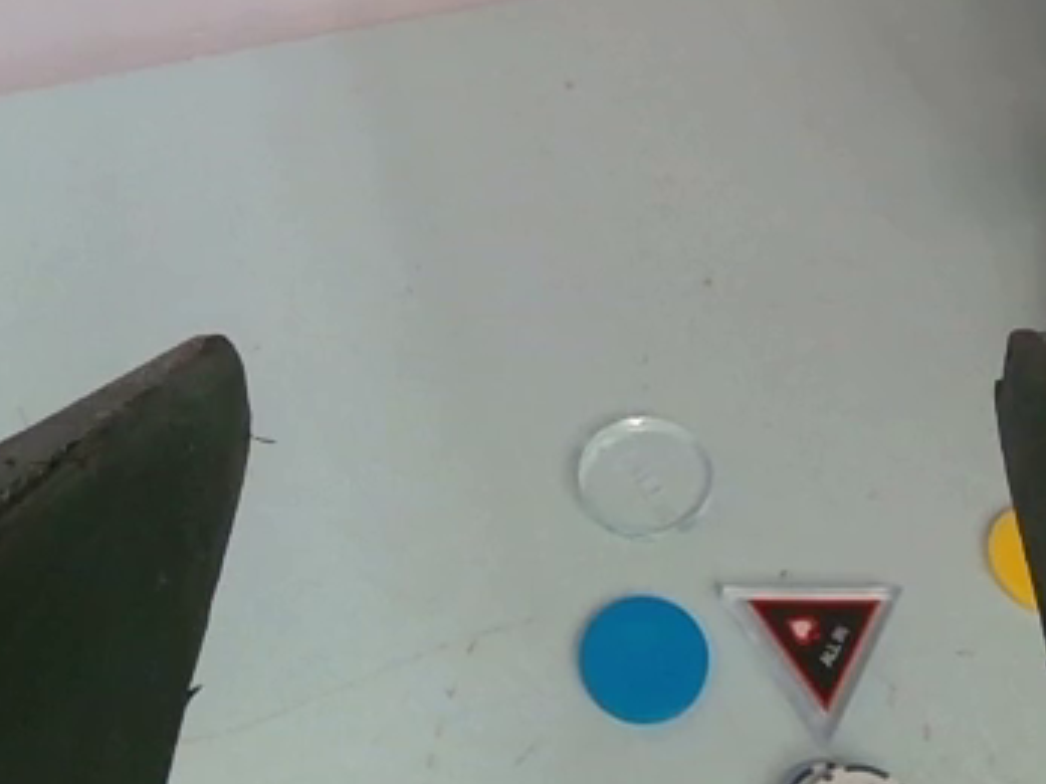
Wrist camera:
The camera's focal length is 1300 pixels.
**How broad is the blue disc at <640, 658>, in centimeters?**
about 4.9cm

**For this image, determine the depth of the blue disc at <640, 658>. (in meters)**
about 0.498m

